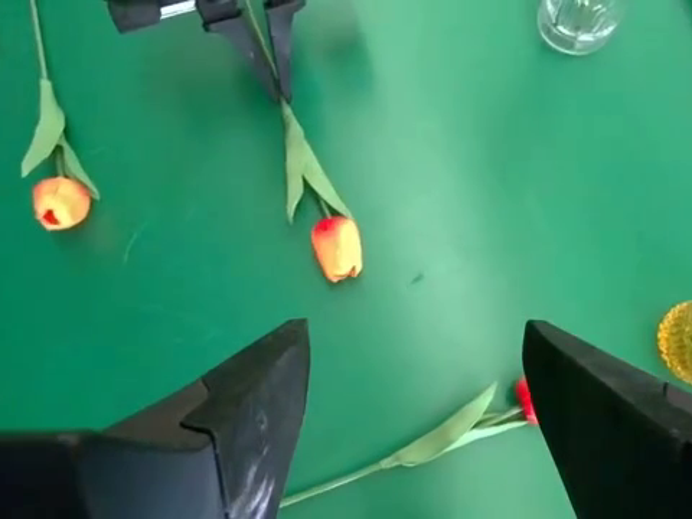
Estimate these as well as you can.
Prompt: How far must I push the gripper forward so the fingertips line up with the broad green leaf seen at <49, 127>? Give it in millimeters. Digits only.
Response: 288

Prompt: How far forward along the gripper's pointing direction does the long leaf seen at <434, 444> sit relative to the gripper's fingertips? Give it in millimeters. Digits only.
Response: 166

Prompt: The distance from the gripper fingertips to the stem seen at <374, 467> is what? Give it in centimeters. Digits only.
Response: 25.7

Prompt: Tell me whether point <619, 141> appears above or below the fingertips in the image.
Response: above

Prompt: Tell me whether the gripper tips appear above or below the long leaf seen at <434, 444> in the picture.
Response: above

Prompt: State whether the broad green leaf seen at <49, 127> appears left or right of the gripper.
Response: left

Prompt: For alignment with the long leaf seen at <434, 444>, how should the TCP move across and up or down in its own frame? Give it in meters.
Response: 0.032 to the right; 0.181 down

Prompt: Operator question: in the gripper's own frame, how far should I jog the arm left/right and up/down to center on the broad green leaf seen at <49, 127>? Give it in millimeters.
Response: 273 to the left; 27 up

